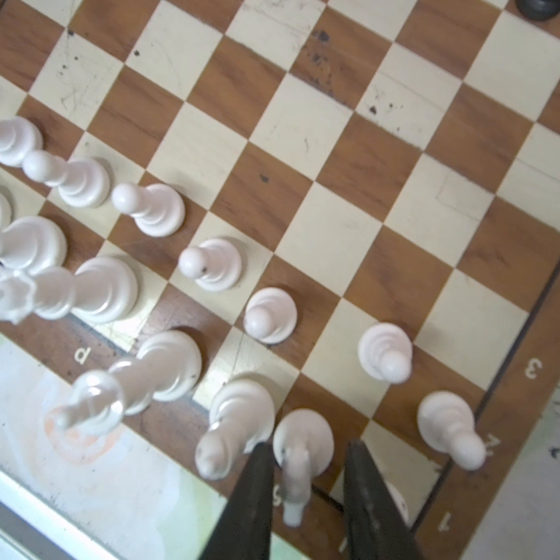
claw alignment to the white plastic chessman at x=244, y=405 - 0.7 in left and 0.1 in up.
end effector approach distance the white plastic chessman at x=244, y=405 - 0.6 in.
